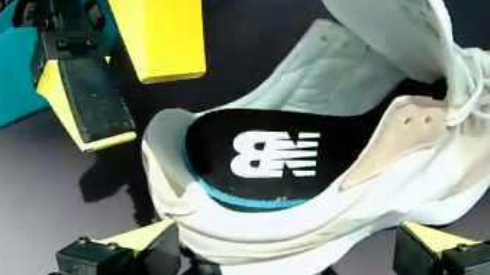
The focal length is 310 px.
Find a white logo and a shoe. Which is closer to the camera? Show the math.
White logo: pixel (266, 152), depth ≈ 14.6 cm
Shoe: pixel (384, 125), depth ≈ 12.3 cm
Compare the depths: 12.3 < 14.6
Closer to the camera: shoe
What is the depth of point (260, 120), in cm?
15.9
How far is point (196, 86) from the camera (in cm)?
33.4
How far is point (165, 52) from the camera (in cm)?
7.0
